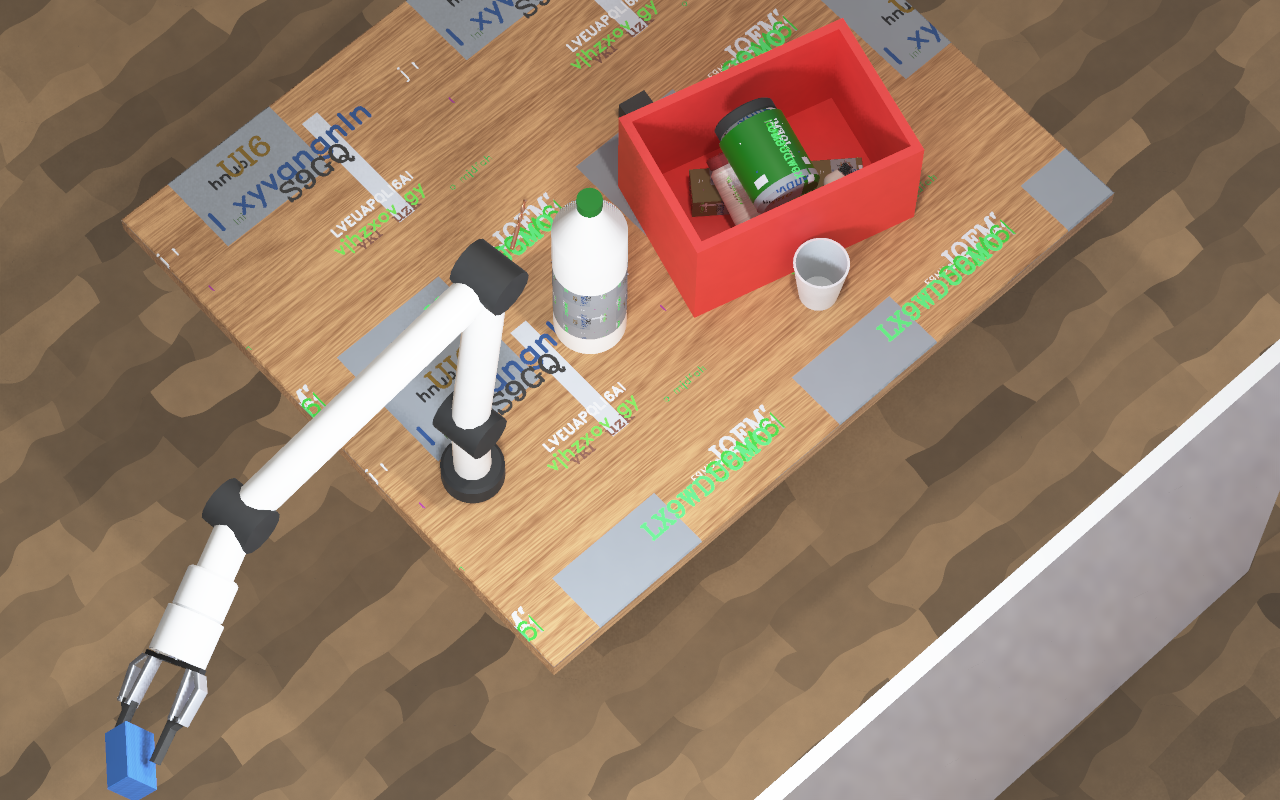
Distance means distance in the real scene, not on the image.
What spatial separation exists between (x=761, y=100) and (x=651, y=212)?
189mm

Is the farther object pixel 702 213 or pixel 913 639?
pixel 913 639

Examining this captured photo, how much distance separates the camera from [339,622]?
5252 mm

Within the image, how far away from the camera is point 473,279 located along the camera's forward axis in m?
4.259

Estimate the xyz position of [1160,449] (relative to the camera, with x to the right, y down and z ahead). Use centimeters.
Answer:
(58.3, 5.5, 446.4)

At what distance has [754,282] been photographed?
15.621 feet

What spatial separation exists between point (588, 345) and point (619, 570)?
281 mm

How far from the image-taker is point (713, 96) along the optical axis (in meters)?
4.730

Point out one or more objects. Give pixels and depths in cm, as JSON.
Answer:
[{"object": "jar", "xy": [766, 154], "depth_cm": 465.9}, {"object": "block", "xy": [130, 761], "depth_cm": 428.4}]

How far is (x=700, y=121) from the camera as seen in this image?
15.649ft

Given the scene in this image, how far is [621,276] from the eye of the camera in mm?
4601

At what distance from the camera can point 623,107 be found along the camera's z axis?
484.2 centimetres

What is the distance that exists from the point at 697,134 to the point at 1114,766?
3.405 ft

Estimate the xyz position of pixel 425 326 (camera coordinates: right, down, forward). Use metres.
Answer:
(-0.230, -0.079, 4.279)

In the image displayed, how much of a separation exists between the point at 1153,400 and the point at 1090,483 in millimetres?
153

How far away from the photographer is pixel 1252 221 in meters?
5.515

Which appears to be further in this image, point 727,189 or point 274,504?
point 727,189

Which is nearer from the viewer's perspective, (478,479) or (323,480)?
(478,479)
